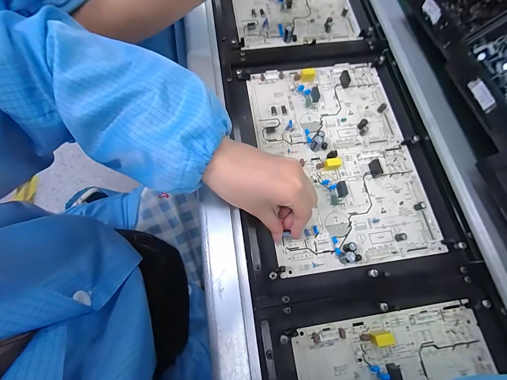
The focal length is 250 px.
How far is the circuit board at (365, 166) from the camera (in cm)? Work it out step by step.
Edges: (332, 65), (361, 266)
Actual size: about 26.6 cm
Size in the image = sqrt((361 - 332)^2 + (266 - 65)^2) = 203 px
Distance = focal length * actual size / size in the image = 250 * 26.6 / 203 = 32.8 cm
